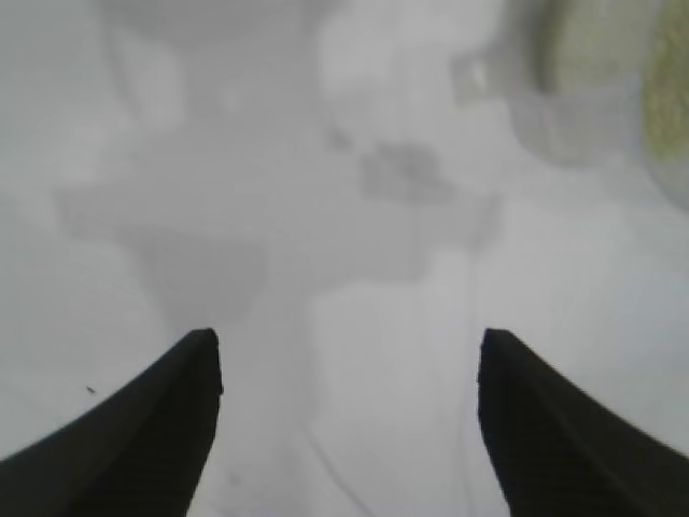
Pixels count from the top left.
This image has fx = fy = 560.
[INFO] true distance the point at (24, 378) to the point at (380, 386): 153 mm.
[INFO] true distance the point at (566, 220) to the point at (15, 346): 233 mm.
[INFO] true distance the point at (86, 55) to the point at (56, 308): 102 mm.
